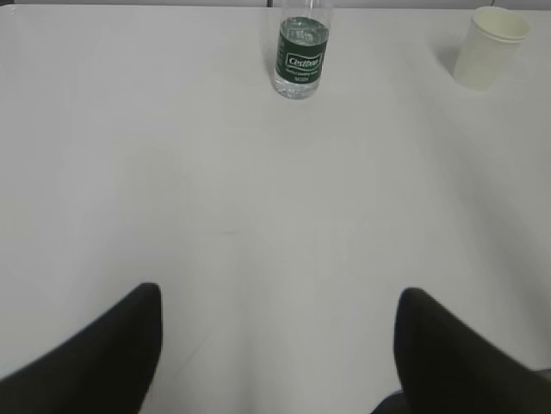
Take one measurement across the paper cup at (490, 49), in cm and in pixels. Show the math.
True size ≈ 6.0 cm
Edges: (466, 37), (509, 59)
Size in the image = sqrt((509 - 466)^2 + (59 - 37)^2) = 48 px
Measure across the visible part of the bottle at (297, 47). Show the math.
True size ≈ 5.5 cm
Edges: (278, 45), (324, 51)
Size in the image = sqrt((324 - 278)^2 + (51 - 45)^2) = 46 px
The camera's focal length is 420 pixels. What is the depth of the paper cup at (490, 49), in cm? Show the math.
Distance from the camera = focal length * true size / size in the image = 420 * 6.0 / 48 = 52.5 cm
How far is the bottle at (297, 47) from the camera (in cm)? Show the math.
Distance from the camera = focal length * true size / size in the image = 420 * 5.5 / 46 = 50.2 cm
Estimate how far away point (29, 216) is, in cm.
40.8
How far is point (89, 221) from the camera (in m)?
0.41
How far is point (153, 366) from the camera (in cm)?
11.2
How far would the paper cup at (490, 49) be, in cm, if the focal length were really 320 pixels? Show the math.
Distance from the camera = focal length * true size / size in the image = 320 * 6.0 / 48 = 40.0 cm
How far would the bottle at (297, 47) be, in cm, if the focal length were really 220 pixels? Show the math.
Distance from the camera = focal length * true size / size in the image = 220 * 5.5 / 46 = 26.3 cm
